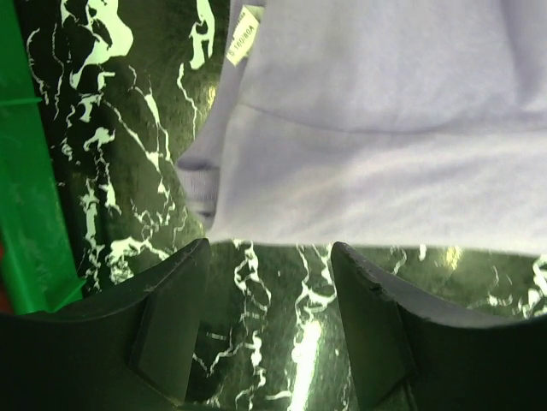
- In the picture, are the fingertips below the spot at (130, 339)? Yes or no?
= No.
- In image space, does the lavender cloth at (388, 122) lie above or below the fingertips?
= Above.
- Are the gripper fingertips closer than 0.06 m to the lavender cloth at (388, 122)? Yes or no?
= No.
